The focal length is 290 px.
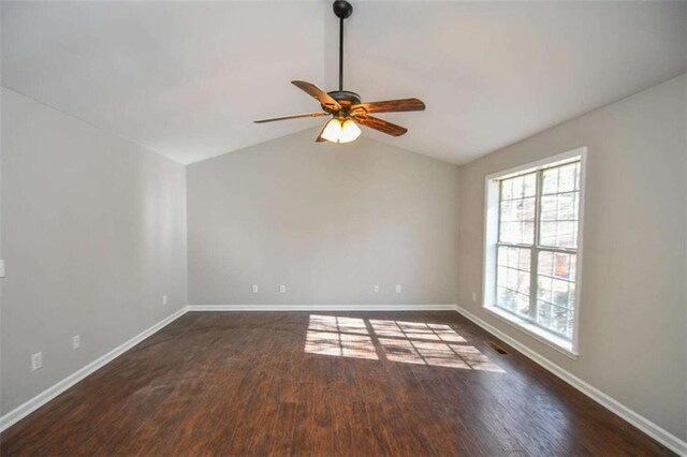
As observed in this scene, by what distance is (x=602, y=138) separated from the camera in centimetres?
235

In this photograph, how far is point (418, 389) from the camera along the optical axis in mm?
2521

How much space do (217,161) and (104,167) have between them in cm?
189

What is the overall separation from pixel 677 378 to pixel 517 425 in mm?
1012

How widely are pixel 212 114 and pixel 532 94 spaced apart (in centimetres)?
319

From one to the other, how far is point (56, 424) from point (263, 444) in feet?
5.02

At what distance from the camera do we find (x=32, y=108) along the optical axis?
2195 mm

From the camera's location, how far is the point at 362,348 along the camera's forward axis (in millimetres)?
3383

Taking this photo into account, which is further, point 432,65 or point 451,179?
point 451,179

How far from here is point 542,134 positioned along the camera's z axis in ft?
9.83

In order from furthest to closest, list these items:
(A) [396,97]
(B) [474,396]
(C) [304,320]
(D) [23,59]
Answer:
(C) [304,320]
(A) [396,97]
(B) [474,396]
(D) [23,59]

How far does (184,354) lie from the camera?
3.20 metres

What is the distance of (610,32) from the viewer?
169 centimetres

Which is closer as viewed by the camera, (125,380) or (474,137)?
(125,380)

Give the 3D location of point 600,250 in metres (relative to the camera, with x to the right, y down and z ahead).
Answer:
(2.09, 0.18, 2.36)

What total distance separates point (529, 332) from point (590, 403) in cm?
84

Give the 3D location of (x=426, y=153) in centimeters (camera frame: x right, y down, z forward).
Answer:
(137, -123, 477)

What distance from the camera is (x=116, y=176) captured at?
3.13 m

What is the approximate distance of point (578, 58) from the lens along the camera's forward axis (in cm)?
194

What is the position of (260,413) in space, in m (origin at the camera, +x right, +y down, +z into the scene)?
(-0.63, 1.40, 2.20)

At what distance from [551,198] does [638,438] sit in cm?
203

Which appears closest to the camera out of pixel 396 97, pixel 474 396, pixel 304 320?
pixel 474 396
